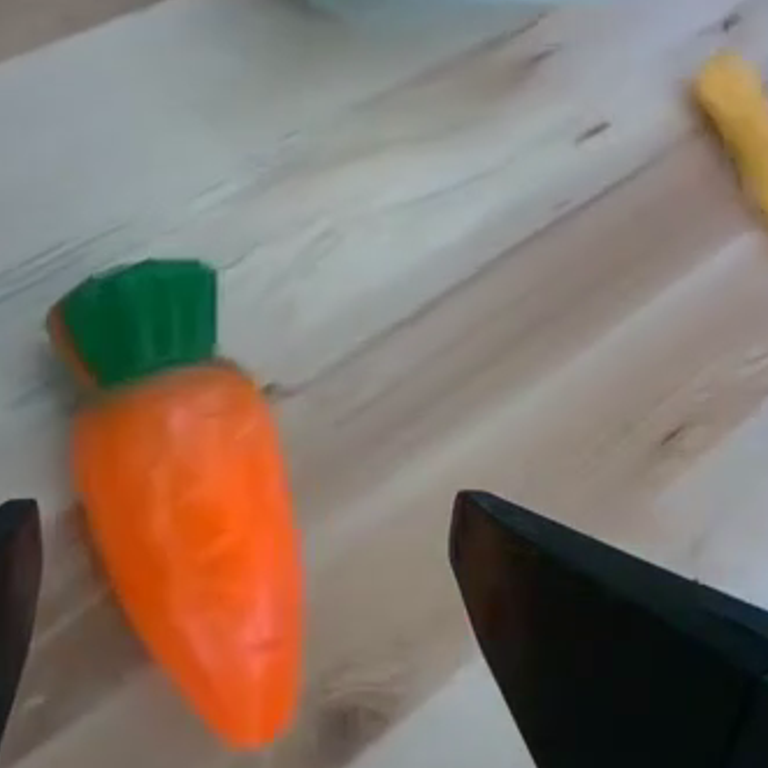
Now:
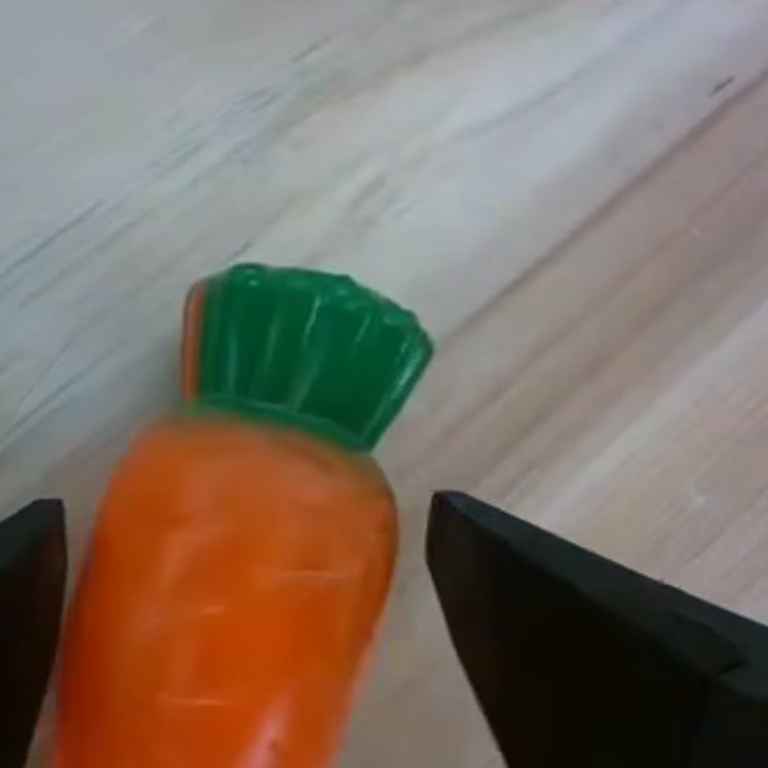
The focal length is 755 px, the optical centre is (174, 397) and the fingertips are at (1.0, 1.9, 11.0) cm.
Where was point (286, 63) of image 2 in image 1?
[274, 141]
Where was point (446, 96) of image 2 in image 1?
[380, 181]
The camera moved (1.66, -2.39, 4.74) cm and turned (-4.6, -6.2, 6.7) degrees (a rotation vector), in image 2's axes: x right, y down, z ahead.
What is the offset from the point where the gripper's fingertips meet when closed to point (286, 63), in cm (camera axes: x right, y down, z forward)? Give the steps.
Same point in image 1: (274, 141)
Lens distortion: small
With the camera's turn undone = (274, 141) rotated by (4.6, 6.2, -6.7) degrees = (327, 50)
Parallax in x = 327 − 286 = 41 px
Pixels from centre = 327 − 174 = 153 px
Depth = (focal length × move right − pixels from centre × move ahead) ÷ parallax = (755 × 1.66 − 153 × 4.74) ÷ 41 = (1253.3 − 725.22) ÷ 41 = 528.08 ÷ 41 = 12.9 cm
Right of the camera = (x − centre x) × depth ÷ focal length = (286 − 174) × 12.9 ÷ 755 = 1.9 cm
Down from the camera = (y − centre y) × depth ÷ focal length = (63 − 397) × 12.9 ÷ 755 = -5.7 cm
From the fingertips = (right, down, depth) − fingertips = (1.9, -5.7, 12.9) − (1.0, 1.9, 11.0) = (0.9, -7.6, 1.9) cm
Between the fingers? no
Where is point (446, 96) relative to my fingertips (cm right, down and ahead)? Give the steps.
Same point in image 1: (380, 181)
Lens distortion: small, but there's too little parallax to triangulate reliably
Depth by eye ≈ 13.5 cm
Right of the camera = (x − centre x) × depth ÷ focal length = (446 − 174) × 13.5 ÷ 755 = 4.9 cm
Down from the camera = (y − centre y) × depth ÷ focal length = (96 − 397) × 13.5 ÷ 755 = -5.4 cm
From the fingertips = (right, down, depth) − fingertips = (4.9, -5.4, 13.5) − (1.0, 1.9, 11.0) = (3.9, -7.3, 2.5) cm
Between the fingers? no
